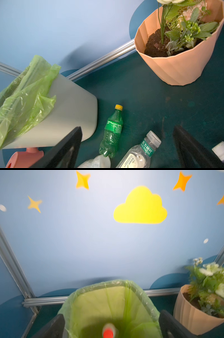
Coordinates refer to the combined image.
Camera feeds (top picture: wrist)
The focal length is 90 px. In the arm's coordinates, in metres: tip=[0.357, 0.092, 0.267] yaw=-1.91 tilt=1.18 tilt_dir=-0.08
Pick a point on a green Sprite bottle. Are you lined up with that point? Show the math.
Green Sprite bottle: at (112, 131)
Where the gripper would land if lowered vertically: (169, 144)
Error right in the picture ≈ -0.171 m
Error up in the picture ≈ 0.038 m
Picture right, in the arm's axes = (cos(yaw), sin(yaw)) = (cos(-1.91), sin(-1.91)) = (-0.333, -0.943)
Picture up, in the arm's axes = (-sin(yaw), cos(yaw)) = (0.943, -0.333)
Move = error right * picture right + error up * picture up = -0.171 * (-0.333, -0.943) + 0.038 * (0.943, -0.333) = (0.093, 0.149) m
New position = tip + move = (0.357, 0.092) + (0.093, 0.149) = (0.450, 0.241) m
Length of the move = sqrt(0.093^2 + 0.149^2) = 0.176 m
Lined up (within 0.02 m)? 0.176 >= 0.02, so no
